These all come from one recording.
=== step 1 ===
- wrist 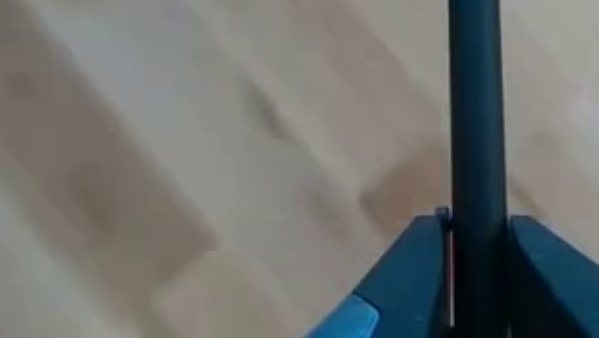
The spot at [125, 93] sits 222 millimetres from the camera.
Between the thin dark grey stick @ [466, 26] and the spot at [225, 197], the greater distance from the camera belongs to the spot at [225, 197].
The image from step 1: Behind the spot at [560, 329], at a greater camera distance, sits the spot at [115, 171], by 151 millimetres.
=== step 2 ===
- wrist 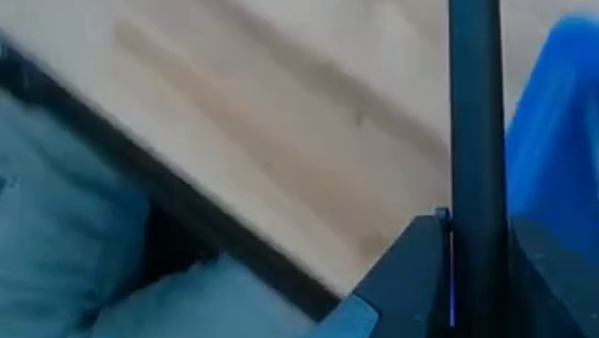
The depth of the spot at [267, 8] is 296 millimetres.
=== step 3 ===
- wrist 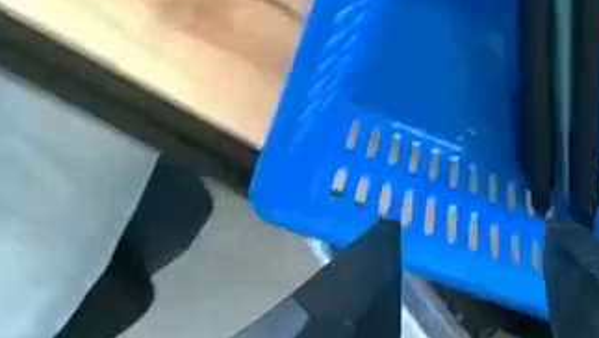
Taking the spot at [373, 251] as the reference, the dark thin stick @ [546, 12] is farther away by 73 millimetres.
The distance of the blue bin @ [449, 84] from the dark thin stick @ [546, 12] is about 42 millimetres.
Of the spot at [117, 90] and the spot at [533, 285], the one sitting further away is the spot at [117, 90].
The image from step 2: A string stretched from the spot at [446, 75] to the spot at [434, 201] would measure 58 millimetres.
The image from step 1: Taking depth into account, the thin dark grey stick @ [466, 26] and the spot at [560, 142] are 125 millimetres apart.
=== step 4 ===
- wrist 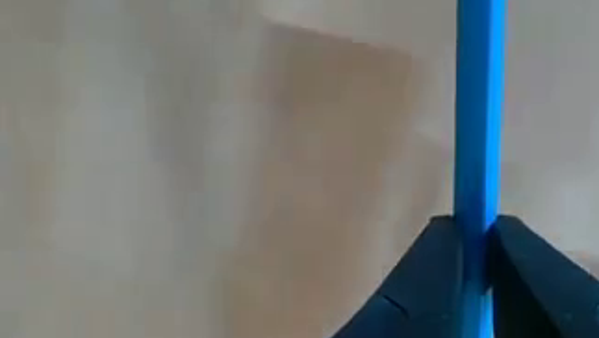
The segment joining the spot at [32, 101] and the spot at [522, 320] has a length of 131 millimetres.
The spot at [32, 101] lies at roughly 160 millimetres from the camera.
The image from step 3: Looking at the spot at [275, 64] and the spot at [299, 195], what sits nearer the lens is the spot at [299, 195].
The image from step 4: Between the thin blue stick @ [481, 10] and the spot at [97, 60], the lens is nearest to the thin blue stick @ [481, 10].
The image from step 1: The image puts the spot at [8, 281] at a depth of 222 millimetres.
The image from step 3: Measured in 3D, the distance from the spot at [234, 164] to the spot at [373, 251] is 135 millimetres.
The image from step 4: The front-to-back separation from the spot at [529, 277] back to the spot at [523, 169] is 76 millimetres.
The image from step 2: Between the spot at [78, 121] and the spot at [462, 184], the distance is 301 millimetres.
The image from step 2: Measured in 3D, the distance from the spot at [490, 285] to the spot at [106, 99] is 294 millimetres.
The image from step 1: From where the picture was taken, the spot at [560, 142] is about 204 millimetres away.
